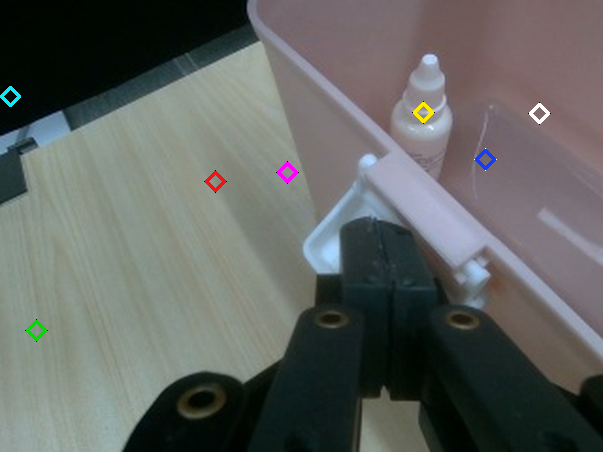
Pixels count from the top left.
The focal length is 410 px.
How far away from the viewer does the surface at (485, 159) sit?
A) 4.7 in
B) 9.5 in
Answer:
B
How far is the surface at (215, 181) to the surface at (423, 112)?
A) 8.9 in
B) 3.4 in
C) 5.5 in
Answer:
C
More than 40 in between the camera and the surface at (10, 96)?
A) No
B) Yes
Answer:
A
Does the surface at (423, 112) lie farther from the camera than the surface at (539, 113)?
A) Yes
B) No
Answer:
B
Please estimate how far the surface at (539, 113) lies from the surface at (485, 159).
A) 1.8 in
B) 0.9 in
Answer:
A
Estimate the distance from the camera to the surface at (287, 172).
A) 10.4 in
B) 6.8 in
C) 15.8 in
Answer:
A
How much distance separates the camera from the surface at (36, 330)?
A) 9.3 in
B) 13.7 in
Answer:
A
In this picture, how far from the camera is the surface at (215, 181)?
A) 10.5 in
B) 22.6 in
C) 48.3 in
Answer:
A
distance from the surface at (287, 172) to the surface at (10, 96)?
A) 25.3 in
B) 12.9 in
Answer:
B
